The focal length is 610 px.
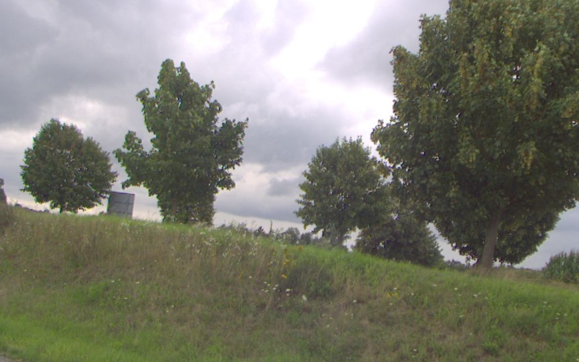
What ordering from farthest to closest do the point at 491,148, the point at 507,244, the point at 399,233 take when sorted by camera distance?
the point at 399,233
the point at 507,244
the point at 491,148

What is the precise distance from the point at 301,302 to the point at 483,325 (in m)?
2.80

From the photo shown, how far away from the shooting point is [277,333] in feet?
28.3

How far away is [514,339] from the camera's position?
710 centimetres

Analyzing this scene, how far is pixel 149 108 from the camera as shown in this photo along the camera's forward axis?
22013 millimetres

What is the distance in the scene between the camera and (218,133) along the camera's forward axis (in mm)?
22924

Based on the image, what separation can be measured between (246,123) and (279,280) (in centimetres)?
1341

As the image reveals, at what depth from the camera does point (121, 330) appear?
9465 mm

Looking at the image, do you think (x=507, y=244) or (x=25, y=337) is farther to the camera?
(x=507, y=244)

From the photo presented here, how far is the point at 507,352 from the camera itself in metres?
6.91

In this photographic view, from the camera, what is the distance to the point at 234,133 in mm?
22689

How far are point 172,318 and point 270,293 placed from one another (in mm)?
1657

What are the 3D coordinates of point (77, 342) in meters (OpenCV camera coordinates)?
(-2.95, 2.16, 8.41)

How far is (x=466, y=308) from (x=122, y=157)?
1540 cm

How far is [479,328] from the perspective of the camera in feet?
24.7

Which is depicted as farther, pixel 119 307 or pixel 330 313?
pixel 119 307

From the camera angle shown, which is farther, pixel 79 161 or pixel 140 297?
pixel 79 161

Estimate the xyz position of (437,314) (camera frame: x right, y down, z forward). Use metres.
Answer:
(2.01, 1.74, 8.11)

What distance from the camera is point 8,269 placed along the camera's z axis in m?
13.2

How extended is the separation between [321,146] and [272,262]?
3405 centimetres

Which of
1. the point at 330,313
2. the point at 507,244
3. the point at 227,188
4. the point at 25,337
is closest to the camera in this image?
the point at 25,337

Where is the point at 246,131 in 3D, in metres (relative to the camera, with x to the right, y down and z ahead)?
(-1.60, -1.69, 22.98)

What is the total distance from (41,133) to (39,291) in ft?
180
